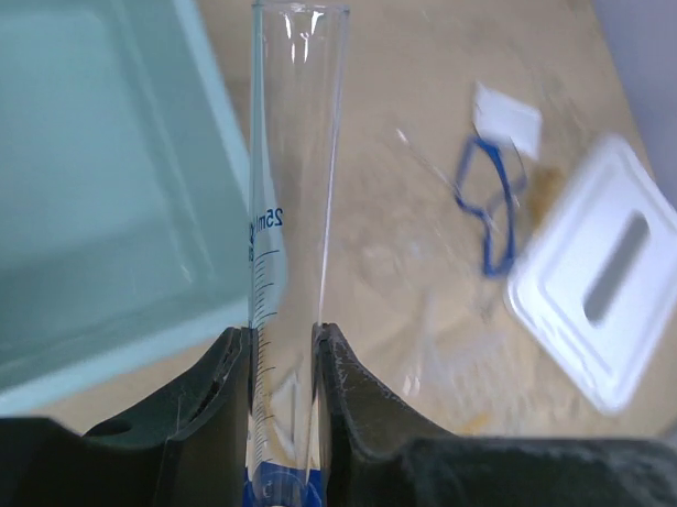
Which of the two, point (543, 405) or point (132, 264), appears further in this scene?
point (543, 405)

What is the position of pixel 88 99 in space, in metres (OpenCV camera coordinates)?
(-0.194, -0.120, 0.355)

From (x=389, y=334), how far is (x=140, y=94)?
11.77 inches

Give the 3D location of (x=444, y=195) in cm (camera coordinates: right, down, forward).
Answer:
(10.9, -6.0, 49.9)

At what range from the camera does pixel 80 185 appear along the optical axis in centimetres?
34.5

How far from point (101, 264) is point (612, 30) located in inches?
27.50

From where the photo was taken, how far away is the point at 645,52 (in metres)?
0.631

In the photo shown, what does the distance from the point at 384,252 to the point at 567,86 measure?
1.154ft

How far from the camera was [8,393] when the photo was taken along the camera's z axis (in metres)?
0.194

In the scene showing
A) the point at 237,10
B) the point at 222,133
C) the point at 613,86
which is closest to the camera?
the point at 222,133

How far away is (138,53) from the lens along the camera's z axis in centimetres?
34.5

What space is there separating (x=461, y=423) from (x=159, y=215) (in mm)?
345

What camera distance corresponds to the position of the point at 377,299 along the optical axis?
0.448 meters

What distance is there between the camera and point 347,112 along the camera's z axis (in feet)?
1.508

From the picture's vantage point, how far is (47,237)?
0.331 meters

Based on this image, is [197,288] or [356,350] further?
[356,350]

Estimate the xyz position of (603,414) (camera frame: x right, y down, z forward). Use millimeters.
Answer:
(303, 184, 556)

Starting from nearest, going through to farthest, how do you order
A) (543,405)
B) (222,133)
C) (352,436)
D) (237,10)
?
(352,436) < (222,133) < (237,10) < (543,405)

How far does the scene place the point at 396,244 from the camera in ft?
1.527

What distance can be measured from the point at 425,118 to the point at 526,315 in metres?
0.233

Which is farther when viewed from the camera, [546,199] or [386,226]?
[546,199]

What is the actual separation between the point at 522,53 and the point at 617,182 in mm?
197

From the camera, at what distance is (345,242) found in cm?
44.1
